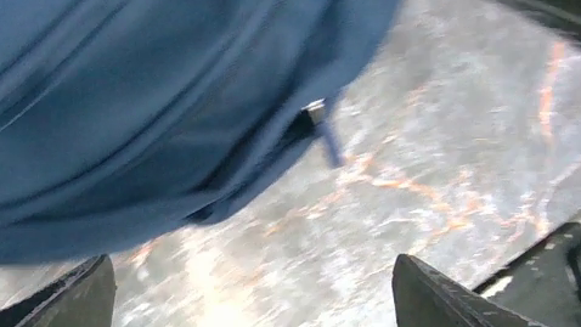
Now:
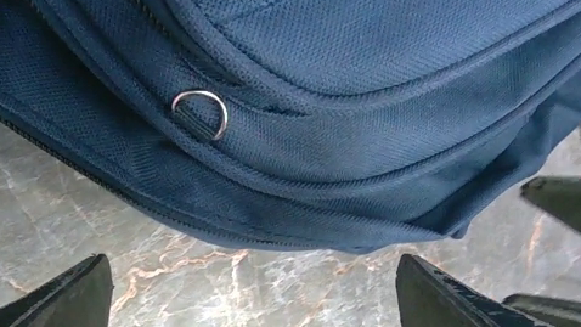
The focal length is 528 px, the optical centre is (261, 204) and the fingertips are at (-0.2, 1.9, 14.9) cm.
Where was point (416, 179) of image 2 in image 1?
[153, 150]
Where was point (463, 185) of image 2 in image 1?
[253, 123]
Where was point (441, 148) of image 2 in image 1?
[147, 120]
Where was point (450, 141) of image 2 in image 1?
[152, 110]
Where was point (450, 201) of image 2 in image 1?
[238, 145]
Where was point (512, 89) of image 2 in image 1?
[217, 22]
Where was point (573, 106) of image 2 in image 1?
out of view
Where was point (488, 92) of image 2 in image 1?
[173, 46]
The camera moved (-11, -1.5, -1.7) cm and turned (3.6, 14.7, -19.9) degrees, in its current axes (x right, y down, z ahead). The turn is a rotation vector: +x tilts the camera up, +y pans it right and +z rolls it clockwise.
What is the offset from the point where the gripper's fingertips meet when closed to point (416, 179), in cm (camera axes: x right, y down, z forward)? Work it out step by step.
Match in image 1: (153, 150)
Lens distortion: small
With the camera's turn undone = (153, 150) rotated by (-3.6, -14.7, 19.9) degrees = (27, 119)
Parallax in x = 27 - 416 = -389 px
Pixels from centre = 27 - 261 = -234 px
Depth = (focal length × move right - pixels from centre × move ahead) / parallax = (528 × (-11) - (-234) × (-1.7)) / (-389) = (-5808 - 397.8) / (-389) = -6205.8 / (-389) = 16.0 cm
Right of the camera = (x - centre x) × depth / focal length = (416 - 261) × 16.0 / 528 = 4.7 cm
Down from the camera = (y - centre y) × depth / focal length = (179 - 204) × 16.0 / 528 = -0.8 cm
Offset = (right, down, depth) - fingertips = (4.7, -0.8, 16.0) - (-0.2, 1.9, 14.9) = (4.9, -2.7, 1.1) cm
Between the fingers? no
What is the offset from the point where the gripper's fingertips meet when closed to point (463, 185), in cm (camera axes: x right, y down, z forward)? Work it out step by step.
Match in image 1: (253, 123)
Lens distortion: small
With the camera's turn undone = (253, 123) rotated by (-3.6, -14.7, 19.9) degrees = (141, 133)
Parallax in x = 141 - 463 = -322 px
Pixels from centre = 141 - 261 = -120 px
Depth = (focal length × move right - pixels from centre × move ahead) / parallax = (528 × (-11) - (-120) × (-1.7)) / (-322) = (-5808 - 204) / (-322) = -6012 / (-322) = 18.7 cm
Right of the camera = (x - centre x) × depth / focal length = (463 - 261) × 18.7 / 528 = 7.2 cm
Down from the camera = (y - centre y) × depth / focal length = (185 - 204) × 18.7 / 528 = -0.7 cm
Offset = (right, down, depth) - fingertips = (7.2, -0.7, 18.7) - (-0.2, 1.9, 14.9) = (7.4, -2.6, 3.8) cm
Between the fingers? no
